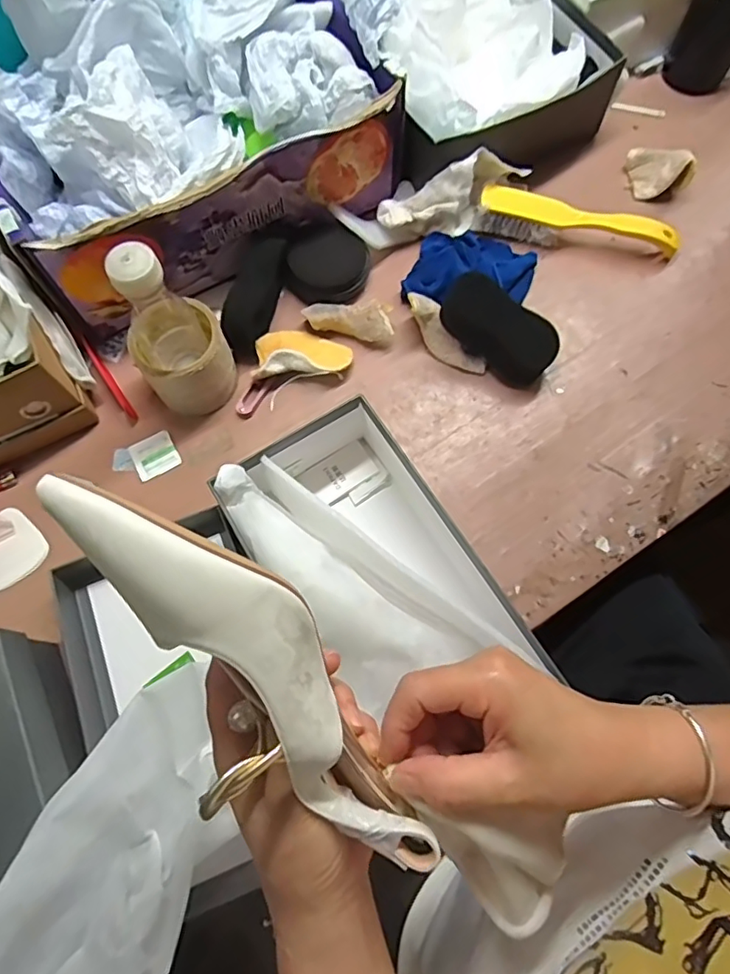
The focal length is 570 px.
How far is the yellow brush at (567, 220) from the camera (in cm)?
65.2
